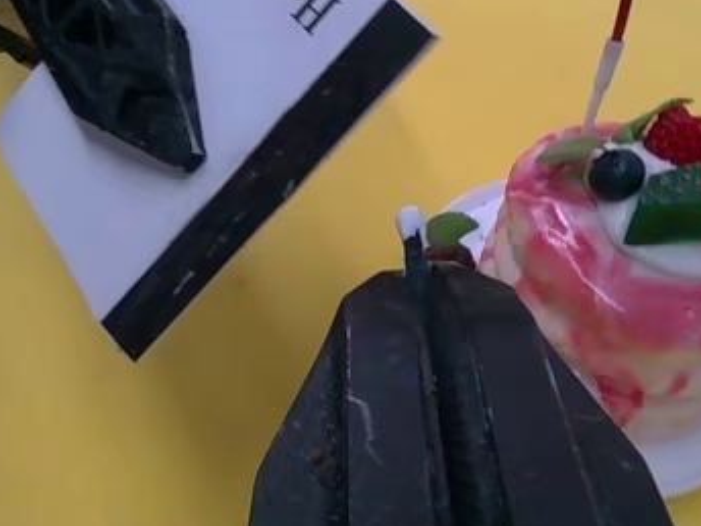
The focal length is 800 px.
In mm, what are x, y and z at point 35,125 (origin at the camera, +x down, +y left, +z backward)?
(-28, 64, -159)

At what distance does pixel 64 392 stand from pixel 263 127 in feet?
0.49

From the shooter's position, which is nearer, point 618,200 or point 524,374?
point 524,374

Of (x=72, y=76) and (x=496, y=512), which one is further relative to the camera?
(x=72, y=76)

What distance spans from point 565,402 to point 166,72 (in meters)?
0.10

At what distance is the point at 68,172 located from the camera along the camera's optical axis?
0.499ft

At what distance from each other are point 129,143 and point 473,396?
3.72 inches

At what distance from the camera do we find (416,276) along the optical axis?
3.63 inches

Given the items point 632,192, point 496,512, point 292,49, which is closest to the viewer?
point 496,512

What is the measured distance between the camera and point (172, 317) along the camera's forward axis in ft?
0.45

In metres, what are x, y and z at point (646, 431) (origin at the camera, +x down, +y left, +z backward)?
(0.051, -0.090, -0.243)

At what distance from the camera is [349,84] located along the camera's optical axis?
13.1cm

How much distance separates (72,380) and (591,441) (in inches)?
8.44

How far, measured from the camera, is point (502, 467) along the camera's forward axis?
0.205 ft

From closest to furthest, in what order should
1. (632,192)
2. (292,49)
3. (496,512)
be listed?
(496,512) < (292,49) < (632,192)

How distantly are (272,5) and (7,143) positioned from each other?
0.214 ft

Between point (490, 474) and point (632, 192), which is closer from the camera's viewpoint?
point (490, 474)

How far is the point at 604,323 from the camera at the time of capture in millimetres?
215

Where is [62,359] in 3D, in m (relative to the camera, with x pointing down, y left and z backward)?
(0.031, 0.092, -0.256)

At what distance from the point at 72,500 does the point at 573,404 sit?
196 mm

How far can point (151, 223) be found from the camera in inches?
5.54

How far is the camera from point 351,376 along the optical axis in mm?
72

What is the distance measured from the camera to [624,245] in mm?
216
